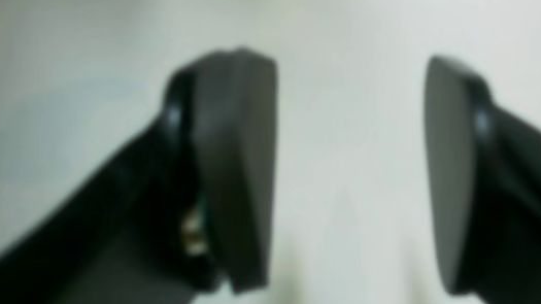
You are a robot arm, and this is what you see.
Figure out whether point (306, 184) or point (107, 283) is nearer the camera. Answer: point (107, 283)
Is the distance from the camera to point (201, 184) greater than the distance to point (314, 257)? Answer: nope
Between point (3, 126) and point (107, 283), how far is it in centimeters? Answer: around 13.2 cm
How far is point (62, 57) from where the picture was taken in centimeters? Answer: around 18.3 cm
How far is point (3, 126) from where the picture was taken in centimeters? Answer: around 18.8 cm
